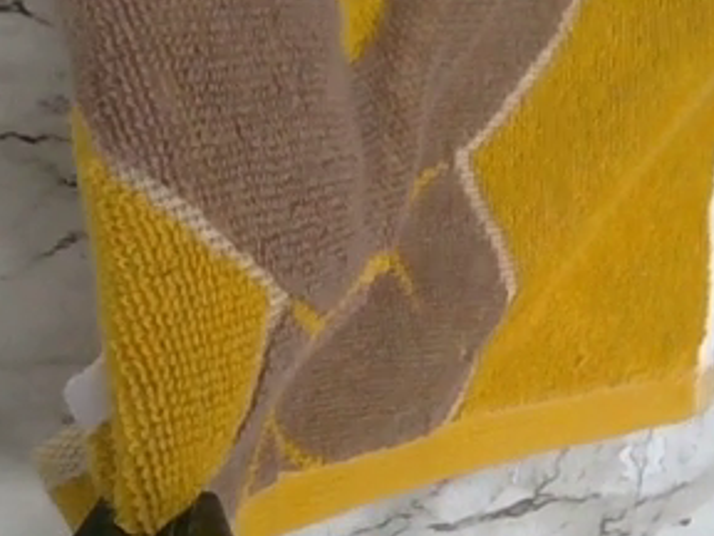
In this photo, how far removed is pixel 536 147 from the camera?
22.9cm

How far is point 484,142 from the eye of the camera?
22.2 centimetres

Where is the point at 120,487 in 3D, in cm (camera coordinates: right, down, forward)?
(-2.9, 2.7, 12.7)

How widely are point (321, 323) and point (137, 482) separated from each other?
0.042m

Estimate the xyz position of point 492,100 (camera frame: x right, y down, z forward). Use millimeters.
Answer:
(25, -32, 220)

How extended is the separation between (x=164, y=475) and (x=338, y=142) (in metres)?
0.056

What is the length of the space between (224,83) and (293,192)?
1.8 cm

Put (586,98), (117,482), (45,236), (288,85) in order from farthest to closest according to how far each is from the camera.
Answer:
(586,98) > (45,236) > (288,85) > (117,482)

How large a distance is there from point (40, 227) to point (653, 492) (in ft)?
0.567

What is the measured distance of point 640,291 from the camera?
253mm

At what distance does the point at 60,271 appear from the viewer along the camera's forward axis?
19.7 centimetres

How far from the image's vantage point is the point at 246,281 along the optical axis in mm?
140

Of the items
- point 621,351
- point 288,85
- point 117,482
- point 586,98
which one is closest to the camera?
point 117,482

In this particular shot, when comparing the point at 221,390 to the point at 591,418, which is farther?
the point at 591,418

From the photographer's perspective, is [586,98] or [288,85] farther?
[586,98]

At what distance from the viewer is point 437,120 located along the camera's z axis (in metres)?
0.213

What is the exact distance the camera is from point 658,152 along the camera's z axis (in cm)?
24.3

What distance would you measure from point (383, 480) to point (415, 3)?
97 mm

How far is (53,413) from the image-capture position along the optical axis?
0.665ft

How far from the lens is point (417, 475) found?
238 millimetres

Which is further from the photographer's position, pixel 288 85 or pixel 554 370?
pixel 554 370

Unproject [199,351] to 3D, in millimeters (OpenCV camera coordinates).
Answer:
(-20, 10, 134)

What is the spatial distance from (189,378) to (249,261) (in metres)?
0.018
